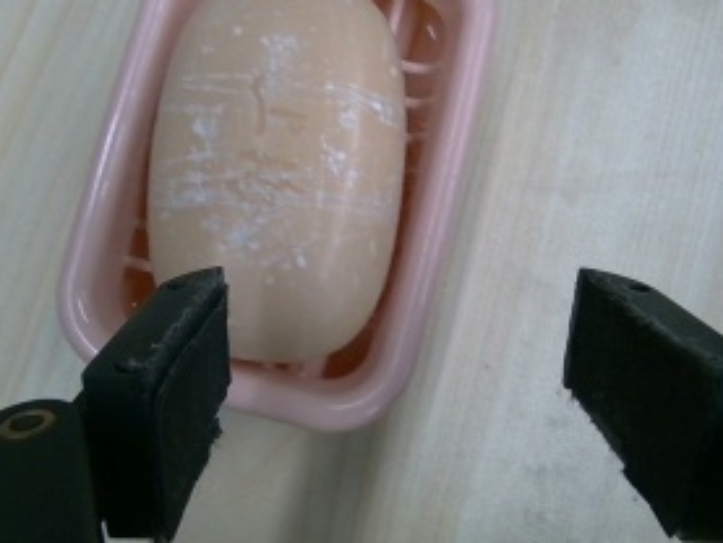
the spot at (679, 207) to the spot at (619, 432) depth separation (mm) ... 83
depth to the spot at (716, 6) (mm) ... 173
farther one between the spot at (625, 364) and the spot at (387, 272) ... spot at (387, 272)
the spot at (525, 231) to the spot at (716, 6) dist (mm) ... 92
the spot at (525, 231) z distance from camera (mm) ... 165
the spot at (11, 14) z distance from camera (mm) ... 168
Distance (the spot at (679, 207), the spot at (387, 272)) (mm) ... 96
